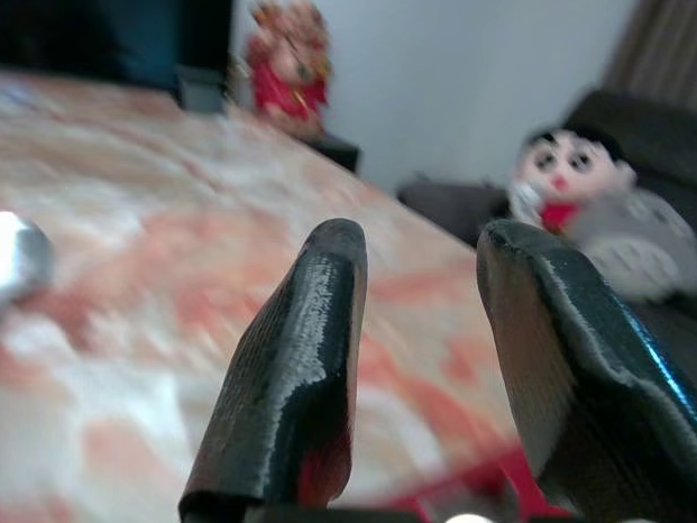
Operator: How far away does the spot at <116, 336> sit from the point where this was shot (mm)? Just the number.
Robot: 212
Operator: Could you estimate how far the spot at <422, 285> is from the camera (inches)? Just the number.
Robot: 12.8
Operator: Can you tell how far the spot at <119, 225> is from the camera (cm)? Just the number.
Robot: 32.5
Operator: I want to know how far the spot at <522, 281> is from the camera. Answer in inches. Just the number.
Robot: 2.9
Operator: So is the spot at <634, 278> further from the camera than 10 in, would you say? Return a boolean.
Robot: true
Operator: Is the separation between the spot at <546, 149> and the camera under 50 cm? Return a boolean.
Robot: false
